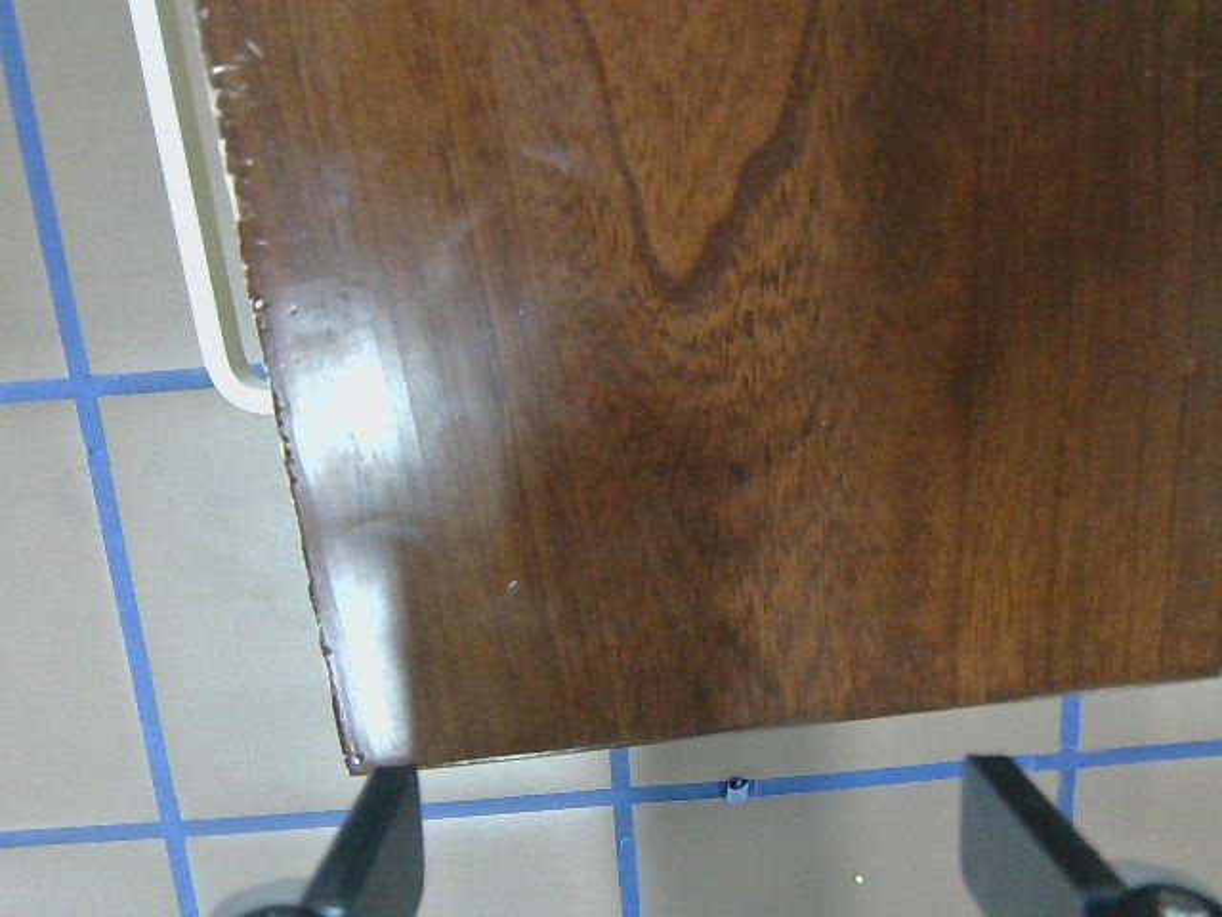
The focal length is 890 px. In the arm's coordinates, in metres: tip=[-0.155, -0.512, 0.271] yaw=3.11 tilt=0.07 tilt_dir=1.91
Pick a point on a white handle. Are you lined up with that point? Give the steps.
White handle: at (159, 37)
Where the gripper would land: (659, 638)
Gap right in the image ≈ -0.134 m
Gap up in the image ≈ 0.161 m
Image right, in the arm's axes = (cos(yaw), sin(yaw)) = (cos(3.11), sin(3.11)) = (-1.000, 0.032)
Image up, in the arm's axes = (-sin(yaw), cos(yaw)) = (-0.032, -1.000)
Move = gap right × image right + gap up × image up = -0.134 × (-1.000, 0.032) + 0.161 × (-0.032, -1.000) = (0.129, -0.165) m
Target = tip + move = (-0.155, -0.512) + (0.129, -0.165) = (-0.026, -0.677) m
Distance to move = √(0.129² + (-0.165)²) = 0.209 m
Lined up (within 0.02 m)? 0.209 ≥ 0.02, so no
